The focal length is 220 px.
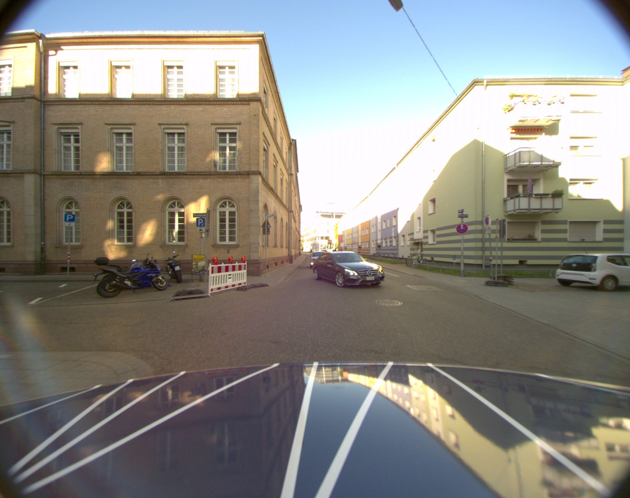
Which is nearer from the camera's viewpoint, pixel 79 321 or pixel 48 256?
pixel 79 321

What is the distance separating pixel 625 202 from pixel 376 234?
26060 mm

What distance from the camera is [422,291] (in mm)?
8733

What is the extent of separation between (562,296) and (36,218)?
2529 cm

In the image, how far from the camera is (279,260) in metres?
18.8

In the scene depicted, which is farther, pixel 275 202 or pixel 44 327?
pixel 275 202

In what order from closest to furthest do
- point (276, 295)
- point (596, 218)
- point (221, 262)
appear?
point (276, 295) → point (221, 262) → point (596, 218)

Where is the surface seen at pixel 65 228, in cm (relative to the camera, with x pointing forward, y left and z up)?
(1132, 1280, 117)

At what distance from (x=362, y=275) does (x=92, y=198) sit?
1567 centimetres

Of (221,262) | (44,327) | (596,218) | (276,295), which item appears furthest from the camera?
(596,218)

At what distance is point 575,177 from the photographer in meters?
14.2

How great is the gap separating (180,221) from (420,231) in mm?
21318

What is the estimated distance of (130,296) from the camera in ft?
25.6

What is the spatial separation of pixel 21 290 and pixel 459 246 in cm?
2385

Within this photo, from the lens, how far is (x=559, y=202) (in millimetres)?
13070

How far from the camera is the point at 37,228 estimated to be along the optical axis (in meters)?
12.5

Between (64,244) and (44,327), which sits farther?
(64,244)

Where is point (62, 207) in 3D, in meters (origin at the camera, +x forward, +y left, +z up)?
(12.87, 14.78, 2.54)

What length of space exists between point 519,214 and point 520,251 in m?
2.58

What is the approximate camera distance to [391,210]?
30572mm

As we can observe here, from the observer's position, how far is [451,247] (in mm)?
16906

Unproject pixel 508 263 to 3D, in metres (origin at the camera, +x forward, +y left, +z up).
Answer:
(14.20, -12.37, -0.78)

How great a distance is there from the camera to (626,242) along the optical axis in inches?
551
